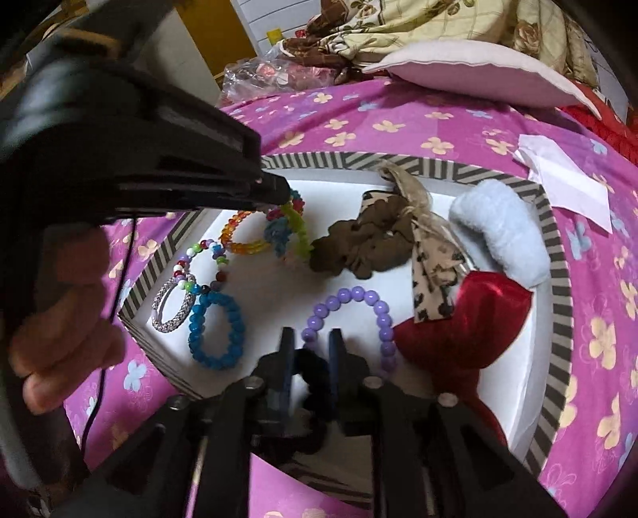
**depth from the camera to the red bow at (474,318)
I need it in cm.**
approx. 10.2 cm

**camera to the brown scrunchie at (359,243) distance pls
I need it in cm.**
approx. 16.0 cm

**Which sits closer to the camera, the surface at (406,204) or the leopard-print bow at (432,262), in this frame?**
the leopard-print bow at (432,262)

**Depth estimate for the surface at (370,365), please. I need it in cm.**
approx. 13.4 cm

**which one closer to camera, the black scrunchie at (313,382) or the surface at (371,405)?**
the surface at (371,405)

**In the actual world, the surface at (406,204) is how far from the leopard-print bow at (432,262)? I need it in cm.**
approx. 6.0 cm

